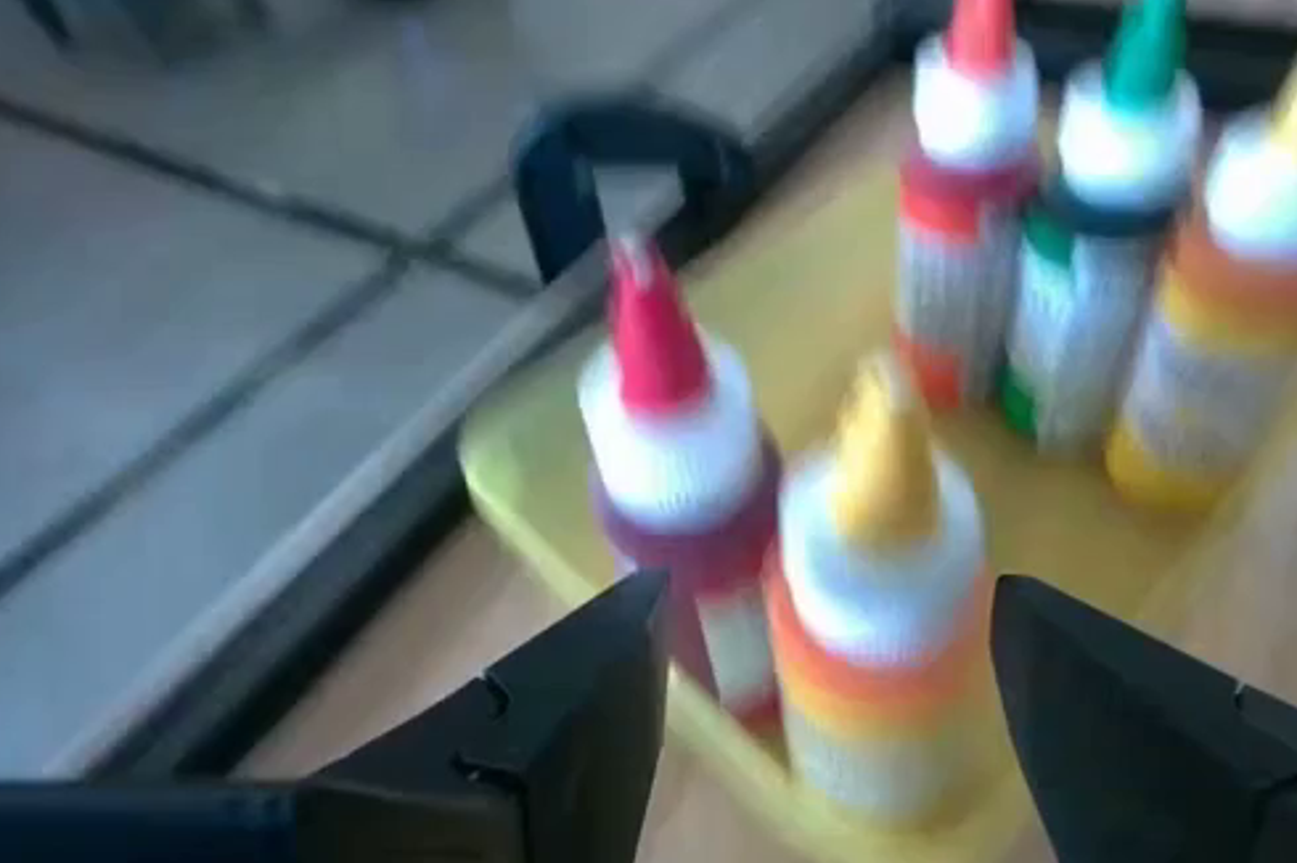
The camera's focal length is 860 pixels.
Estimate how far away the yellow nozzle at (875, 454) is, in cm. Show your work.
True size ≈ 1.2 cm
Endpoints: (835, 454), (930, 454)
Apparent size = 930 − 835 = 95 px
Depth = focal length × true size ÷ apparent size = 860 × 1.2 ÷ 95 = 10.9 cm
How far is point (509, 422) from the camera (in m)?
0.180
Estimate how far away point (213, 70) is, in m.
2.630
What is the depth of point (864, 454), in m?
0.106
